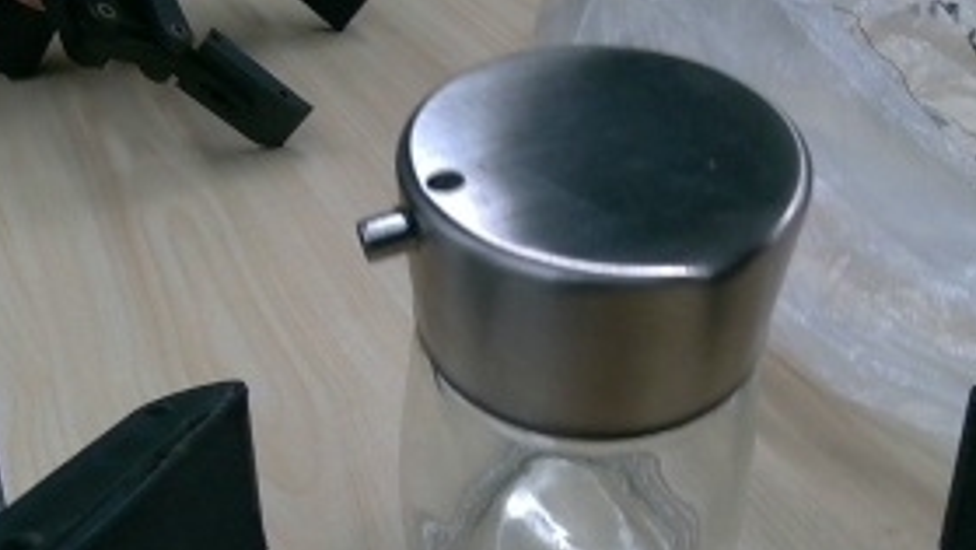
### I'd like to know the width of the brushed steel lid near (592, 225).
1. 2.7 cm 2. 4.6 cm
2.

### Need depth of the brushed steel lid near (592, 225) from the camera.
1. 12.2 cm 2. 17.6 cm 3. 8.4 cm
3.

